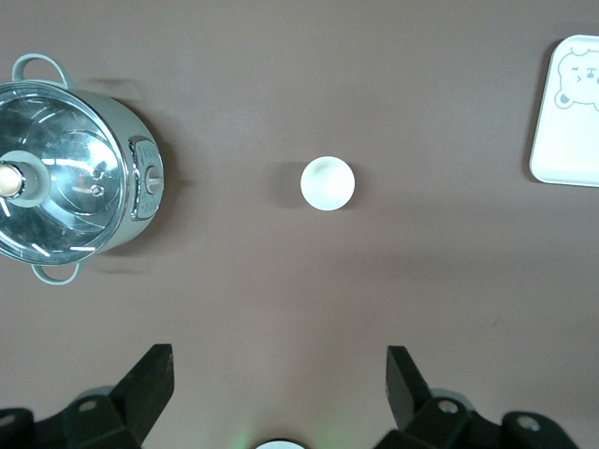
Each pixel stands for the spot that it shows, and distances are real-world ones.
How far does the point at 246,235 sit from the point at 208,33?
1.067 ft

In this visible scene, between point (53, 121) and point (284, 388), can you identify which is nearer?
point (53, 121)

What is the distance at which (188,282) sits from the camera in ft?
2.100

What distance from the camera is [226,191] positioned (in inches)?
23.91

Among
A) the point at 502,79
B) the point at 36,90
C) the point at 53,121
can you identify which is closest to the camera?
the point at 36,90

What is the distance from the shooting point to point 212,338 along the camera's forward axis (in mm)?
660

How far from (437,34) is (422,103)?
10.4cm

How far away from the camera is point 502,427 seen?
99mm

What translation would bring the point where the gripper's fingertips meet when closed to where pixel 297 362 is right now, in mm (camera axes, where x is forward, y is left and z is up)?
(501, -1, -184)

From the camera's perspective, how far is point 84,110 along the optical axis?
459 millimetres

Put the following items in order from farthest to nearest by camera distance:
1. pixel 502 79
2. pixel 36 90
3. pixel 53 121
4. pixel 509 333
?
pixel 509 333 > pixel 502 79 > pixel 53 121 > pixel 36 90

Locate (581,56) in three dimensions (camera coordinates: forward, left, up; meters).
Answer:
(0.551, -0.427, 0.263)

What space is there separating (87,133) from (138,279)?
0.256 metres

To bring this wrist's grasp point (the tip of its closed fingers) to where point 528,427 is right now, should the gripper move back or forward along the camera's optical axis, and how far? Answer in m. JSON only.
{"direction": "back", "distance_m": 0.072}

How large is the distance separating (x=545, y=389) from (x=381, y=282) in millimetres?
373

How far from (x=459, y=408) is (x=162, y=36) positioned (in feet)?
2.087

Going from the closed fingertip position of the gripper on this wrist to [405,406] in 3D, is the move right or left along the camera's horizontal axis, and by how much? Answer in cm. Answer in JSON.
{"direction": "right", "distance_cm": 4.5}

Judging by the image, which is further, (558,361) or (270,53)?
(558,361)

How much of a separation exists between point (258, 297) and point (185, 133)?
305mm

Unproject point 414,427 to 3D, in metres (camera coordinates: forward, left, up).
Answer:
(0.096, -0.030, -0.053)

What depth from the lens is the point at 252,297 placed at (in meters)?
0.643

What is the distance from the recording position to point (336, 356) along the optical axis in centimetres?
66.1

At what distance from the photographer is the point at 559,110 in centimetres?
56.6

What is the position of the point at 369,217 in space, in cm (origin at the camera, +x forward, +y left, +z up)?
(61.0, -11.2, 1.9)

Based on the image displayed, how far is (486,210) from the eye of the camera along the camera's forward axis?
0.604 m

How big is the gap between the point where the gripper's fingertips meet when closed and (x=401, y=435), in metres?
0.086

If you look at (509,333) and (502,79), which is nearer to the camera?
(502,79)
